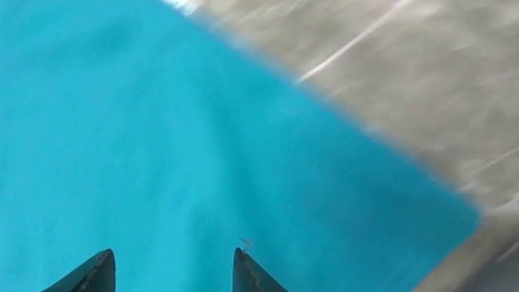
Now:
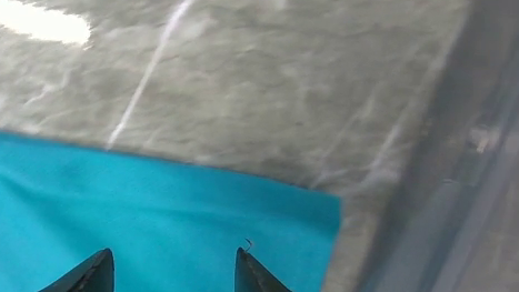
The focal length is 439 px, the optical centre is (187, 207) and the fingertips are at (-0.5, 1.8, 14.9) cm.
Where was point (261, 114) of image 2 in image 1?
[444, 109]
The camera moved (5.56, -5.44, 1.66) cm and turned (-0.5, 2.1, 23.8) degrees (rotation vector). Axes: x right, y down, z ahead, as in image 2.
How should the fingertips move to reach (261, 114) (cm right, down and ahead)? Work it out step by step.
Same point in image 1: (444, 109)
Lens distortion: small
Without the rotation = (444, 109) rotated by (0.5, -2.1, -23.8) degrees = (363, 16)
Parallax in x = 363 - 261 = 102 px
Pixels from centre = 363 - 187 = 176 px
Depth = (focal length × move right - pixels from centre × move ahead) / parallax = (439 × 5.56 - 176 × 1.66) / 102 = (2440.84 - 292.16) / 102 = 2148.68 / 102 = 21.1 cm
Right of the camera = (x - centre x) × depth / focal length = (261 - 187) × 21.1 / 439 = 3.6 cm
Down from the camera = (y - centre y) × depth / focal length = (114 - 207) × 21.1 / 439 = -4.5 cm
Offset = (right, down, depth) - fingertips = (3.6, -4.5, 21.1) - (-0.5, 1.8, 14.9) = (4.1, -6.3, 6.2) cm
Is that point where the fingertips would close? no
